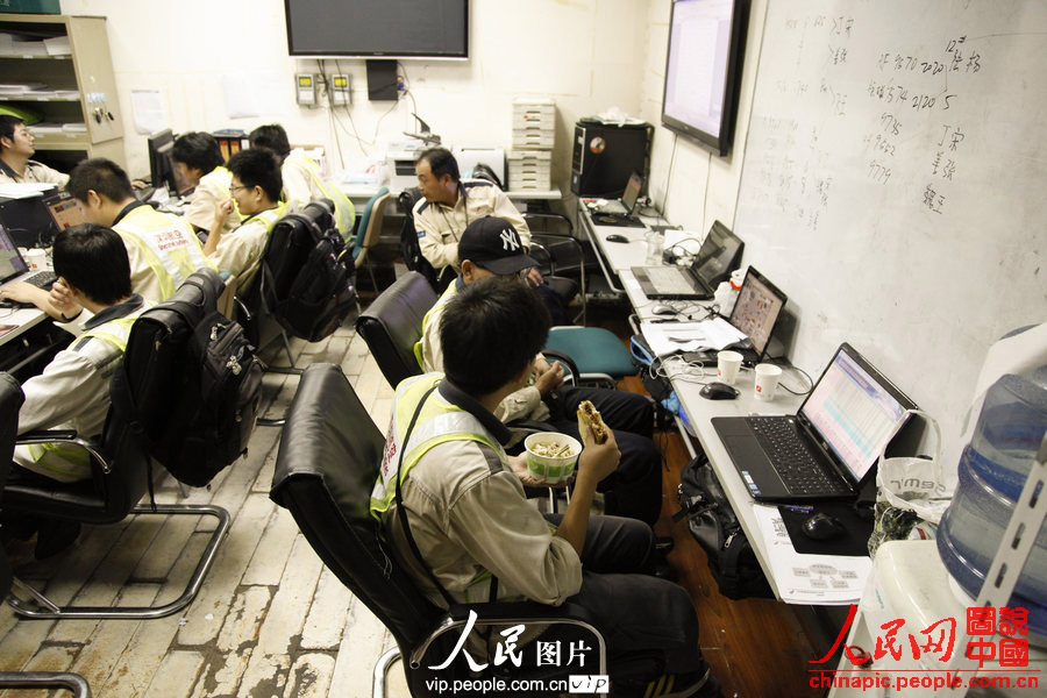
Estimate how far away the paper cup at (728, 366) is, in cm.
216.1
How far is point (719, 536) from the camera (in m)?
1.738
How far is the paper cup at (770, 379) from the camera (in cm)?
207.2
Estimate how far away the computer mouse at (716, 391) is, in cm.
208.6
